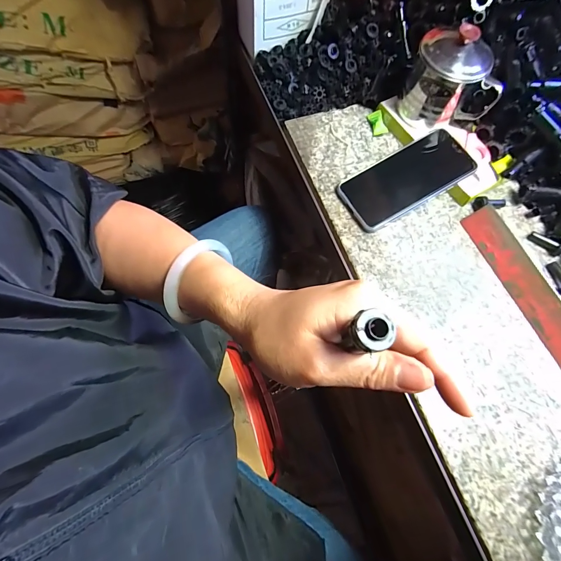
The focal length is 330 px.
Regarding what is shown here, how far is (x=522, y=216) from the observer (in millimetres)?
416

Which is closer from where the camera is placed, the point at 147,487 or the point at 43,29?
the point at 147,487

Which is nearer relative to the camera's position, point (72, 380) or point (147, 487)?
point (72, 380)

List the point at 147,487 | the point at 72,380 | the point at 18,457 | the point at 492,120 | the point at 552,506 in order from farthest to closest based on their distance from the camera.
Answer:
the point at 492,120 > the point at 552,506 > the point at 147,487 > the point at 72,380 > the point at 18,457

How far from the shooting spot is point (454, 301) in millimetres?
363

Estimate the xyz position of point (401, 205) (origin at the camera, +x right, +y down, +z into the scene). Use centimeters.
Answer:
(14.2, -8.8, 38.3)

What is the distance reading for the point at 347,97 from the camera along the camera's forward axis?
476 millimetres

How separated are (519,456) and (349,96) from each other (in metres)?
0.480

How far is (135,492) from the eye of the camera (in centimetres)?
23.1

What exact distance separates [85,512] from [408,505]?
3.120ft

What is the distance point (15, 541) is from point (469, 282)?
0.422 m

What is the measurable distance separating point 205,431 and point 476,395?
285mm

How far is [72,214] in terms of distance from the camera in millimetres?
254

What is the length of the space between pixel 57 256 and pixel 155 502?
0.196 m

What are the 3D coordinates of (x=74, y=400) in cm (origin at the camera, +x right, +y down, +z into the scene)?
(-12.6, 7.3, 19.9)

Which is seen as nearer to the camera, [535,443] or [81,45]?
[535,443]

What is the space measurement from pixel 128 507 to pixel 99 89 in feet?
3.651

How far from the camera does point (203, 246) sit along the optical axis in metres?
0.248

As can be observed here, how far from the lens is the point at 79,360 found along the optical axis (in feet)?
0.676

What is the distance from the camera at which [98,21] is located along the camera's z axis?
81.3 centimetres

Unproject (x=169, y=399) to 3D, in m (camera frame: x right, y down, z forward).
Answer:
(-0.095, 0.102, 0.279)

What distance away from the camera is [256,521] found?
42.0cm

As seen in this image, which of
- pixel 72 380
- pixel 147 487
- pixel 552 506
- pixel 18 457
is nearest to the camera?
pixel 18 457
